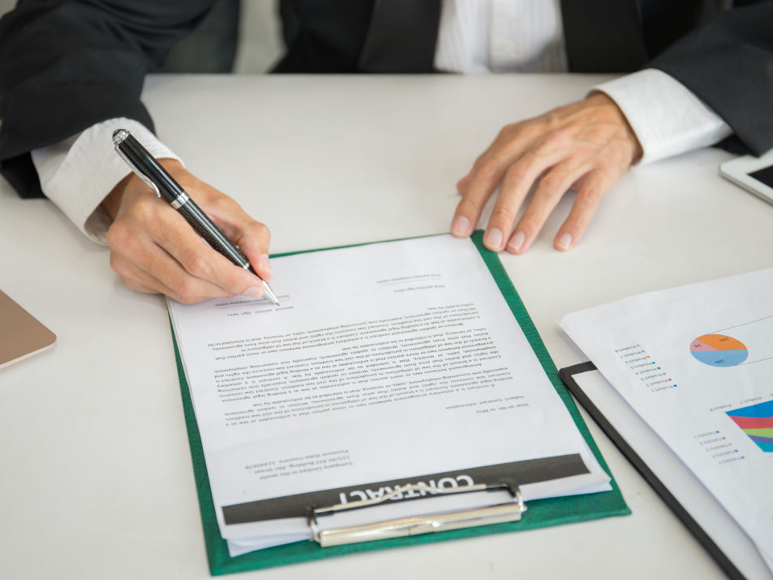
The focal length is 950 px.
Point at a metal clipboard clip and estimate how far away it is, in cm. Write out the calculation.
Location: (415, 521)
Edge pixels: (310, 528), (524, 503)
Span in the image = √((524 − 310)² + (528 − 503)²) = 215 px
Physical span ≈ 10.6 cm
Distance from the camera = focal length × physical span / span in the image = 950 × 10.6 / 215 = 46.8 cm
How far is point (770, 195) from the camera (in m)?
0.670
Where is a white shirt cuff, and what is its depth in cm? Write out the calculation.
Location: (90, 171)
Edge pixels: (55, 205), (142, 124)
Span in the image = √((142 − 55)² + (205 − 124)²) = 119 px
Physical span ≈ 8.0 cm
Distance from the camera = focal length × physical span / span in the image = 950 × 8.0 / 119 = 63.9 cm
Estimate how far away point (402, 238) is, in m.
0.643
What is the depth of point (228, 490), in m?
0.480
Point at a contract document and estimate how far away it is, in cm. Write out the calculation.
Location: (370, 392)
Edge pixels: (189, 389), (558, 395)
Span in the image = √((558 − 189)² + (395 − 389)²) = 369 px
Physical span ≈ 20.4 cm
Distance from the camera = focal length × physical span / span in the image = 950 × 20.4 / 369 = 52.5 cm
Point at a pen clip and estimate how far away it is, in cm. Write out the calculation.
Location: (133, 165)
Edge pixels: (115, 139), (158, 196)
Span in the image = √((158 − 115)² + (196 − 139)²) = 71 px
Physical span ≈ 4.2 cm
Distance from the camera = focal length × physical span / span in the image = 950 × 4.2 / 71 = 56.2 cm
